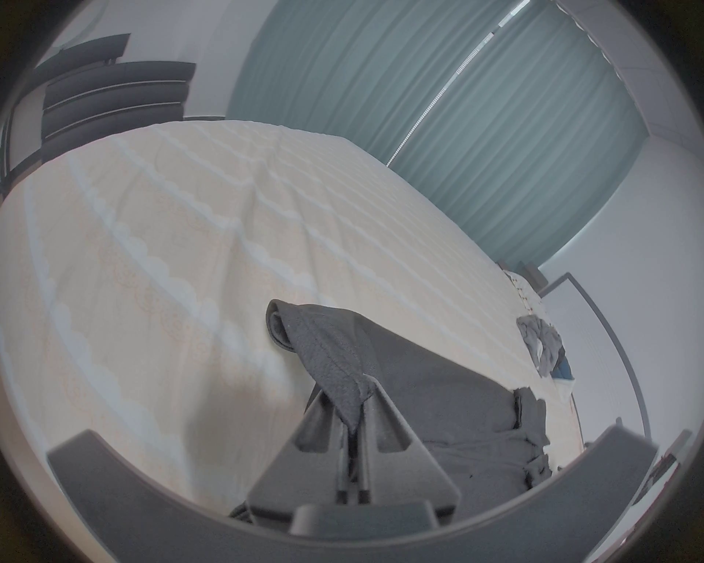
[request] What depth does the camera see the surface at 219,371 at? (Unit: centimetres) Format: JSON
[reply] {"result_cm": 8.8}
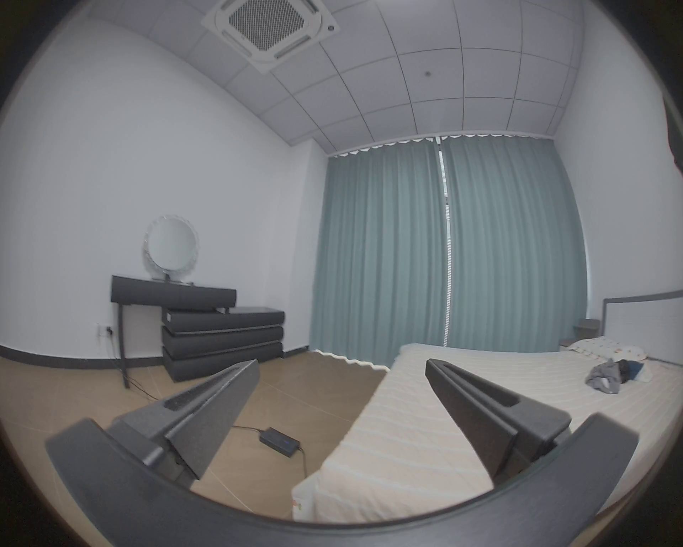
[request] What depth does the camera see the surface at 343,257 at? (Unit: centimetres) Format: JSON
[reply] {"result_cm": 235.5}
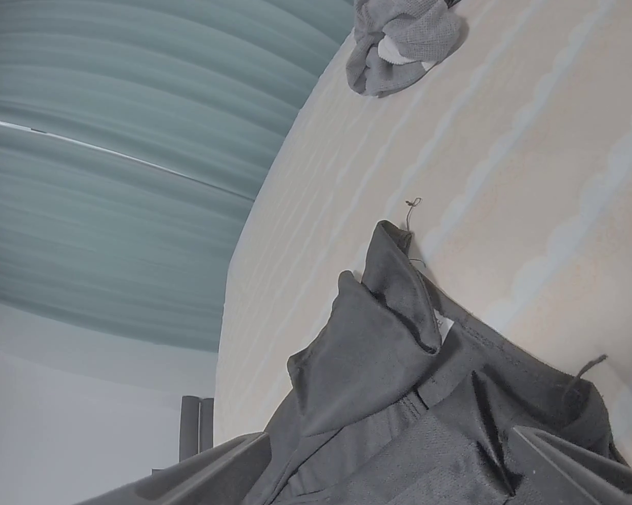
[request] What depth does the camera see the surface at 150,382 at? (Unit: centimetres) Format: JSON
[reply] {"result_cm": 203.7}
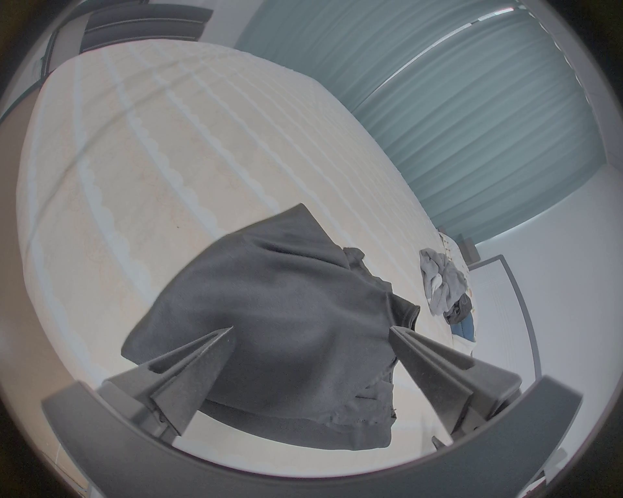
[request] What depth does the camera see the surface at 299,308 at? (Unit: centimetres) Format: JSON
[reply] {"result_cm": 15.2}
